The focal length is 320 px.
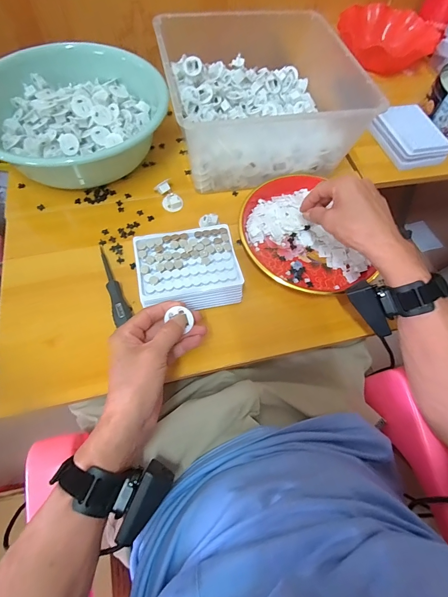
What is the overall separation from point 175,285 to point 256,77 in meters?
0.457

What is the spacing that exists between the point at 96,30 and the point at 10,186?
20.20 inches

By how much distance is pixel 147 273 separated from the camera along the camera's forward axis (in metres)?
0.393

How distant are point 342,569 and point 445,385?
0.213m

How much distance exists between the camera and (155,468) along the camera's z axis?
1.056 ft

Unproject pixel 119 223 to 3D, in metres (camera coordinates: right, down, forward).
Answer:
(-0.163, -0.117, 0.482)

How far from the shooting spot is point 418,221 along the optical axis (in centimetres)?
117.9

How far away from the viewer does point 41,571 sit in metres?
0.251

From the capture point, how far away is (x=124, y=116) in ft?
1.732

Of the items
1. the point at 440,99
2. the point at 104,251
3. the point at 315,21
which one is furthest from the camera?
the point at 440,99

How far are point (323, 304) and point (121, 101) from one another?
484 millimetres

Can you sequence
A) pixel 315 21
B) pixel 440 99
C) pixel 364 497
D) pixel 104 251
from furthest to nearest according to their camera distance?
pixel 440 99 > pixel 315 21 > pixel 104 251 > pixel 364 497

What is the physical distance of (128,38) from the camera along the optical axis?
74.5 centimetres

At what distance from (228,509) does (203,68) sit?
65.7cm

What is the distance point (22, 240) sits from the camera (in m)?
0.452

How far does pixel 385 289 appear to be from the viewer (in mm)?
380

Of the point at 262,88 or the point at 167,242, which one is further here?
the point at 262,88

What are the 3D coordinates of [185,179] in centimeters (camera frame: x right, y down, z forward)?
(-6.5, -20.3, 52.9)

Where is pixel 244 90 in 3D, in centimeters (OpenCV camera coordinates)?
(3.8, -38.6, 57.3)

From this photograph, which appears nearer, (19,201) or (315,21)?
(19,201)

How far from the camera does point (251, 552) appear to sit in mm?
261

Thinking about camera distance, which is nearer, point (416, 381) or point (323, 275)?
point (416, 381)

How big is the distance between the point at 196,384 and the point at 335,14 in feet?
3.195
